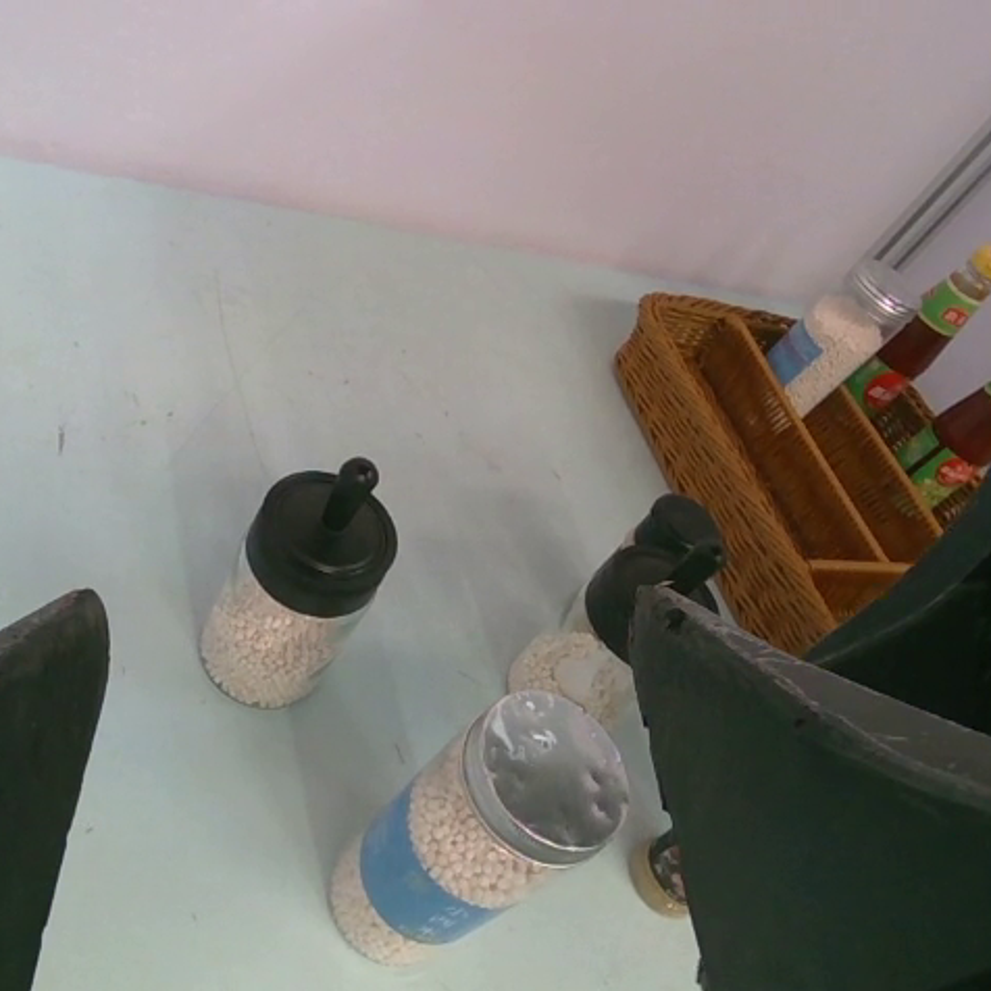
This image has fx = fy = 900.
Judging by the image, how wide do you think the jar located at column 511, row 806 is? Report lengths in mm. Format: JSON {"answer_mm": 54}
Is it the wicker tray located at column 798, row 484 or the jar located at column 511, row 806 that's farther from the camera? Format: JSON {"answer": "wicker tray"}
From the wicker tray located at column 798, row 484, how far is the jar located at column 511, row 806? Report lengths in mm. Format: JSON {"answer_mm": 498}
